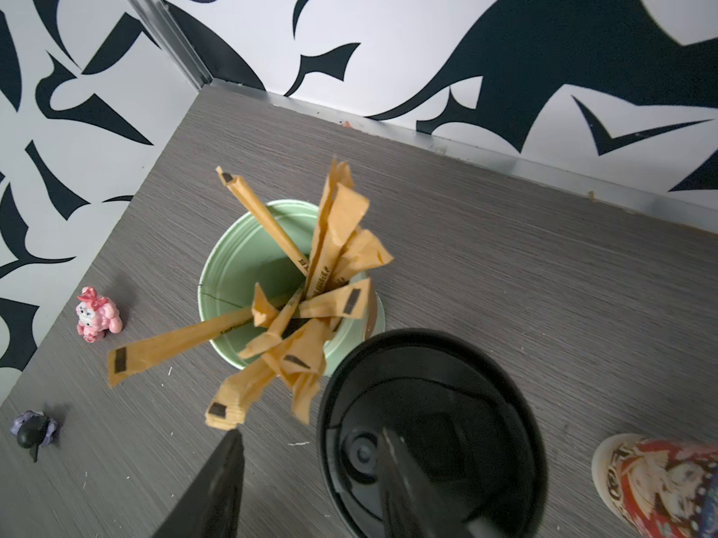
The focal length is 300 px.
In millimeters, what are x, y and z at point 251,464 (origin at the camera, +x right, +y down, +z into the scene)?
(-112, 187, 295)

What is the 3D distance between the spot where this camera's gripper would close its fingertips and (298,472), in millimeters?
238

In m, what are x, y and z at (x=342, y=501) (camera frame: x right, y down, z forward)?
(-0.007, 0.083, 0.116)

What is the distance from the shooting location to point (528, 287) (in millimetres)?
310

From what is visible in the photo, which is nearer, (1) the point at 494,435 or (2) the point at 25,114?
(1) the point at 494,435

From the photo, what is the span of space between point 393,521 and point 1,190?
1.949 feet

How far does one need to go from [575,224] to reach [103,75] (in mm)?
638

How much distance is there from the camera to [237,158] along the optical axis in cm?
42.5

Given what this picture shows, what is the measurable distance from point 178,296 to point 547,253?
0.426m

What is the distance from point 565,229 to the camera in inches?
12.63

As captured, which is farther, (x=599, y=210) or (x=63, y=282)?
(x=63, y=282)

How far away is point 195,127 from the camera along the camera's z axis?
0.463 meters

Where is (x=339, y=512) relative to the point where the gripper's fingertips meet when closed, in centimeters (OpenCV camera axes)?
(0.6, 3.6, 2.1)

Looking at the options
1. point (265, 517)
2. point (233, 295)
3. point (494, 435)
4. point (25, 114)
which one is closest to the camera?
point (494, 435)

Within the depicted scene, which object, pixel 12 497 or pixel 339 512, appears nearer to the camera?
pixel 339 512

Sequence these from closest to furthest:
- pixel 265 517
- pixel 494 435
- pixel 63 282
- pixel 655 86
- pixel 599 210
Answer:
pixel 494 435 → pixel 655 86 → pixel 265 517 → pixel 599 210 → pixel 63 282

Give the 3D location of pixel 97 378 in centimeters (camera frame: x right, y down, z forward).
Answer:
(-35.8, 13.9, 36.2)

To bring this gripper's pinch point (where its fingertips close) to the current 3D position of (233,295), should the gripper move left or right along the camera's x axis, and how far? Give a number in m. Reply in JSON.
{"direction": "left", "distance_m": 0.079}

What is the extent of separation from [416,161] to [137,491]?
48.1 cm

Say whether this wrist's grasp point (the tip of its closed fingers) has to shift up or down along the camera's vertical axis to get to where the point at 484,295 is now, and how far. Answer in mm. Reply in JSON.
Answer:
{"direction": "up", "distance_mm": 27}

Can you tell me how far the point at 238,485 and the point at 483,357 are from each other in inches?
3.91

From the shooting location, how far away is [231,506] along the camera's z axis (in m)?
0.072

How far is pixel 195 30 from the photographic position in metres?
0.433

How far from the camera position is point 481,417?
0.116 meters

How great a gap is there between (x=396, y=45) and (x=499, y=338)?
0.936 feet

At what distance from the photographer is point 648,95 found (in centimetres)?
25.9

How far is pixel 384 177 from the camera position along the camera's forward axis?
0.371 metres
